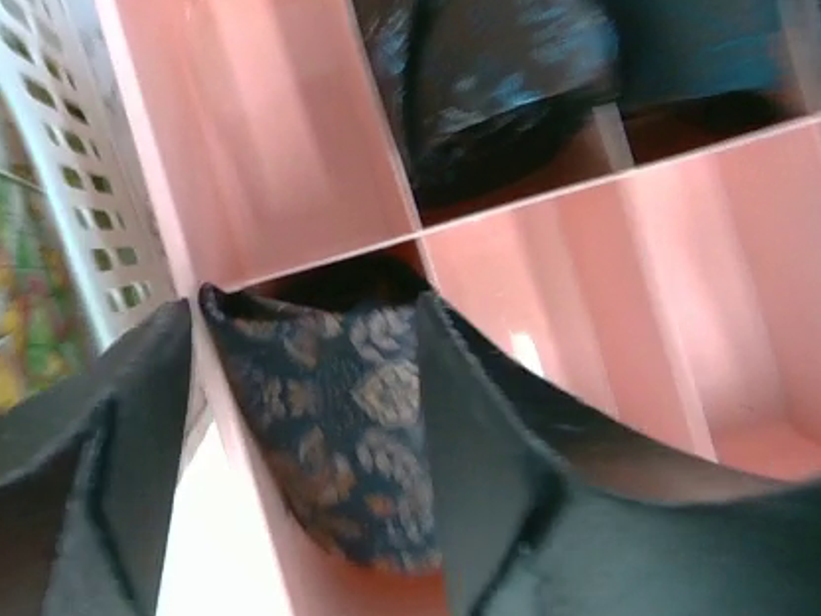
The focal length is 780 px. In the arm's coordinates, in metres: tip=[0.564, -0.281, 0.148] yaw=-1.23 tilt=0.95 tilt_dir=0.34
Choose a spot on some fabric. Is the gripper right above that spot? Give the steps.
Fabric: at (320, 364)
Spot straight below the gripper: (305, 309)
Gap right in the picture: about 0.003 m
Gap up in the picture: about -0.014 m
Picture right, in the arm's axes = (cos(yaw), sin(yaw)) = (cos(-1.23), sin(-1.23)) = (0.334, -0.942)
Picture up, in the arm's axes = (-sin(yaw), cos(yaw)) = (0.942, 0.334)
Move = gap right * picture right + gap up * picture up = 0.003 * (0.334, -0.942) + (-0.014) * (0.942, 0.334) = (-0.012, -0.008) m
Target = tip + move = (0.564, -0.281) + (-0.012, -0.008) = (0.552, -0.289) m
Distance to move = sqrt((-0.012)^2 + (-0.008)^2) = 0.014 m
Lined up (within 0.02 m)? 0.014 < 0.02, so yes
